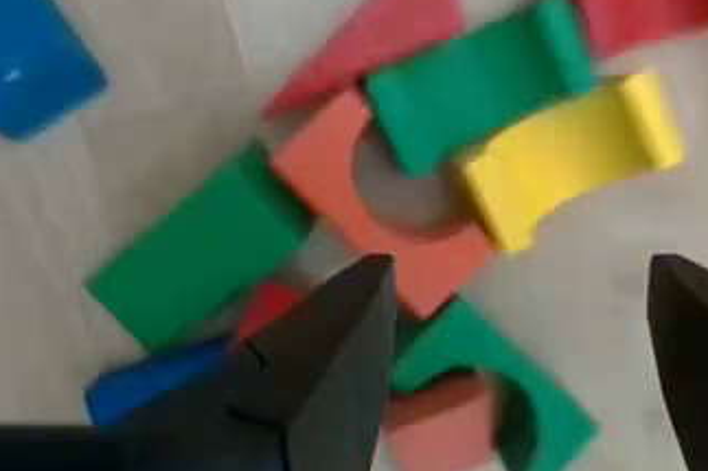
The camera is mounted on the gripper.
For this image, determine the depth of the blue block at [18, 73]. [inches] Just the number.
7.0
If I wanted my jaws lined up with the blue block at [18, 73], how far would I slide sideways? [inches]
left 4.7
